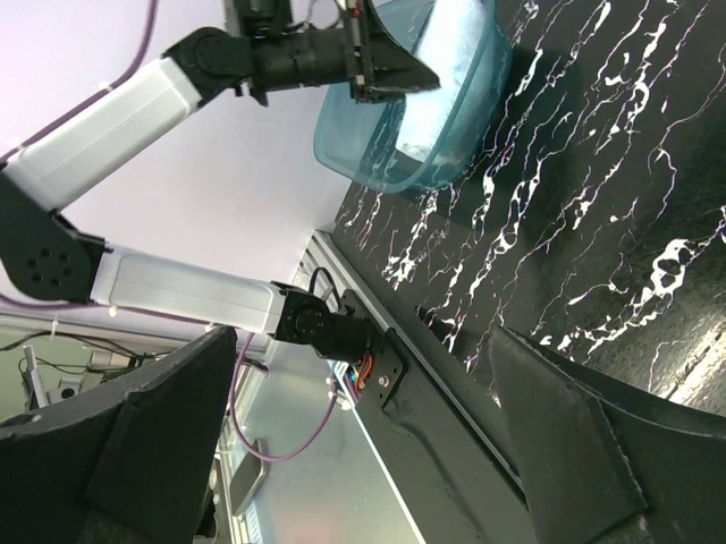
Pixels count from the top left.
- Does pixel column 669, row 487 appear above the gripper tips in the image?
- no
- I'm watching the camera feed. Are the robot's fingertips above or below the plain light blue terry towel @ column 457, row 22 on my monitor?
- below
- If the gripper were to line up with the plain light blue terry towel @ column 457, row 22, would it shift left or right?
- right
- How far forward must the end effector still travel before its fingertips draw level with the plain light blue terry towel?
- approximately 43.3 cm
